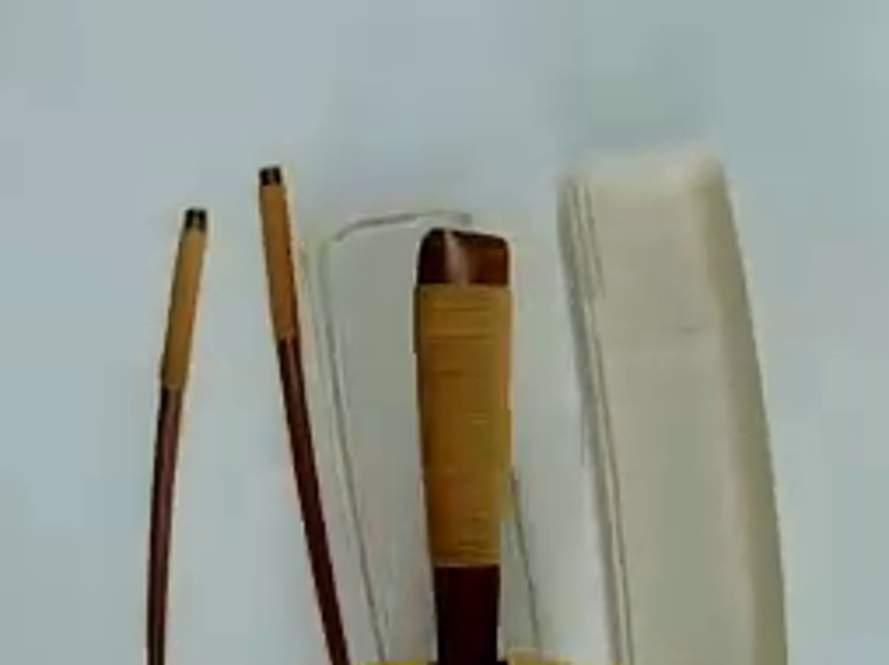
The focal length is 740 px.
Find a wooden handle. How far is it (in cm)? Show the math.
Pixel: (460, 264)
Edges: (463, 232), (463, 565)
Apparent size = 565 - 232 = 333 px
Physical size ~ 5.6 cm
Depth = focal length * physical size / apparent size = 740 * 5.6 / 333 = 12.4 cm
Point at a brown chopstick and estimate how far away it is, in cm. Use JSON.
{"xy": [271, 176], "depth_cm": 25.0}
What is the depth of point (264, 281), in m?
0.246
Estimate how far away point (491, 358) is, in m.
0.125
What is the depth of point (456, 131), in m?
0.254
